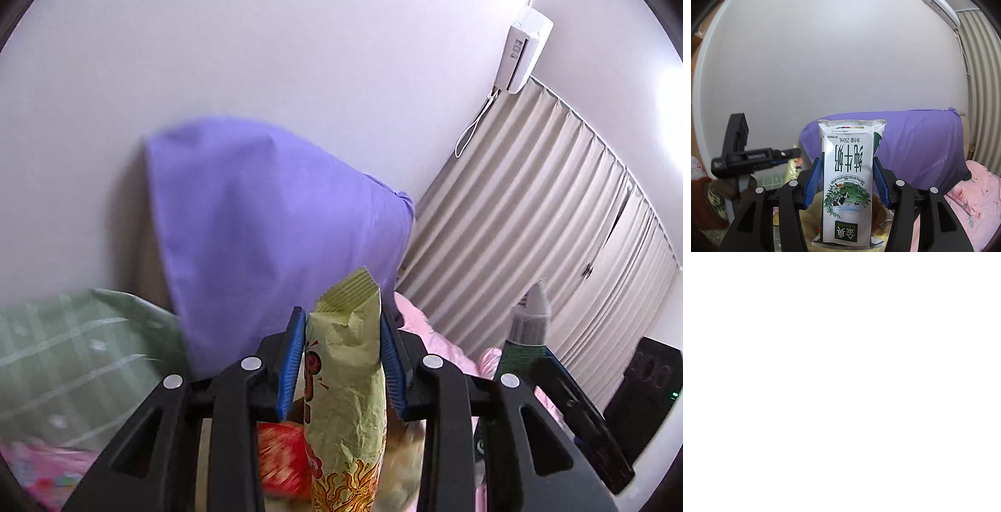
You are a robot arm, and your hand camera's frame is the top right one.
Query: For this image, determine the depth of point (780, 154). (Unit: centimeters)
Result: 17.6
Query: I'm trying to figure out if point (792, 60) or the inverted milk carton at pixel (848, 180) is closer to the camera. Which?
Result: inverted milk carton at pixel (848, 180)
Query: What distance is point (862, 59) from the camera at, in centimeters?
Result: 43.5
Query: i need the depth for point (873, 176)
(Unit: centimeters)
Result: 10.6
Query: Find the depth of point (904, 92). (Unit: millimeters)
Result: 533
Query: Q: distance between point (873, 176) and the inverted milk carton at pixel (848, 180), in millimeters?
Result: 24
